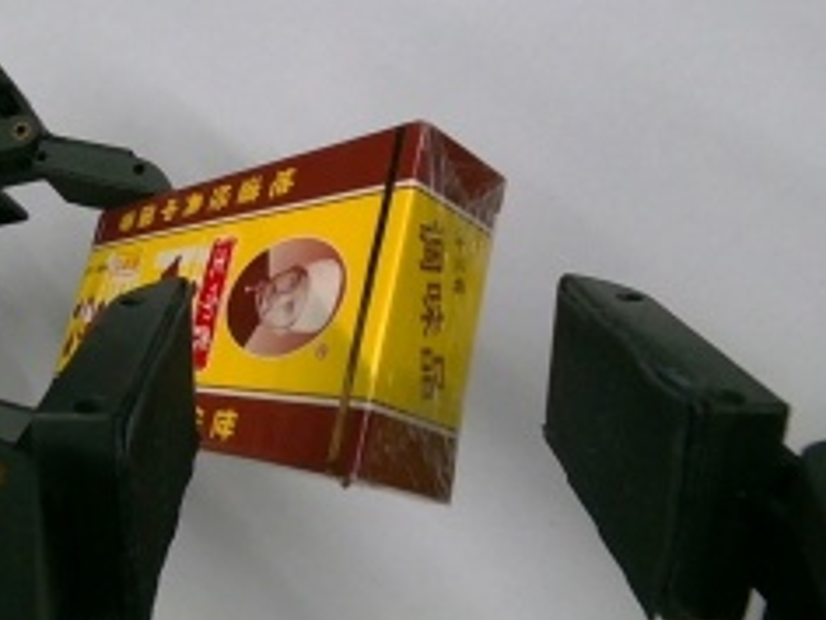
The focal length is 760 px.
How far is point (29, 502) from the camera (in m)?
0.062
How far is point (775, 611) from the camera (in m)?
0.069
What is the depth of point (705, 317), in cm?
24.5
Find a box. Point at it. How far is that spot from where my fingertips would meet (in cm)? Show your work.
Where the fingertips would meet: at (370, 324), depth ≈ 11.2 cm
Box: at (330, 243), depth ≈ 13.7 cm
Forward = object depth - fingertip depth = 13.7 - 11.2 = 2.5 cm
Right of the fingertips ≈ -0.5 cm
Down from the fingertips ≈ -1.3 cm
Straight-line distance = √(forward² + right² + down²) = √(2.5² + (-0.5)² + (-1.3)²) = 2.9 cm
